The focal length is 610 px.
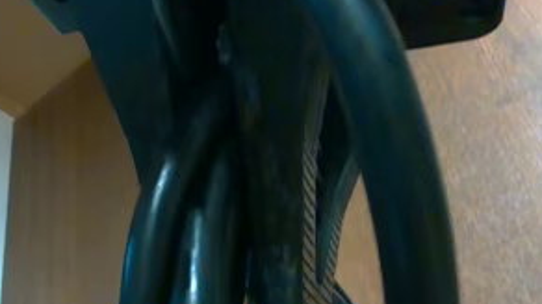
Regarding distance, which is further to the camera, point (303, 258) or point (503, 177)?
point (503, 177)

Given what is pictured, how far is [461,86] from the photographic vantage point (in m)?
0.50

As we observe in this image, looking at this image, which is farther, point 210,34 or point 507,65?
point 507,65

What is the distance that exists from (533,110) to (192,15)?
41.7 cm

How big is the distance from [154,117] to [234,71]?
0.01 metres

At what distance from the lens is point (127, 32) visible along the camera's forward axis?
84mm

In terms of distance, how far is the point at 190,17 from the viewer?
81 millimetres

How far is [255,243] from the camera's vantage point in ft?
0.27

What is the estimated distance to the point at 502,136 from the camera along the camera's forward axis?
45.5 centimetres

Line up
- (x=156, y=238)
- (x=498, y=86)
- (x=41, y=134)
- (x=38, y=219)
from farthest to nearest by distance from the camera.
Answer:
(x=41, y=134) → (x=38, y=219) → (x=498, y=86) → (x=156, y=238)

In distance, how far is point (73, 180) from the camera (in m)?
0.75

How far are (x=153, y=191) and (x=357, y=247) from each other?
0.41 m

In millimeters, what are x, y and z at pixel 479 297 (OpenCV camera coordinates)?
(134, 95, 405)

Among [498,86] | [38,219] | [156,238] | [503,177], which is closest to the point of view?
[156,238]

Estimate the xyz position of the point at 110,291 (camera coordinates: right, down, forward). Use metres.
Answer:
(-0.168, 0.146, 0.605)

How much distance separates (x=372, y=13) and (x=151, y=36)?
0.03 m

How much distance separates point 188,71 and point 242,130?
1.1 cm

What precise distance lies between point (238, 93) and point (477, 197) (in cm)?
39.1

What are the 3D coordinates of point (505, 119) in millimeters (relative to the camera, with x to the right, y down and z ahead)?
(164, -21, 461)

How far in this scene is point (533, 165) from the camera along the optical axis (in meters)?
0.43

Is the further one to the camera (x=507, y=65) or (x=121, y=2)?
(x=507, y=65)

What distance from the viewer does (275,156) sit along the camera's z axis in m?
0.08

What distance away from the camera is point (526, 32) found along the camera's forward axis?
0.49 meters
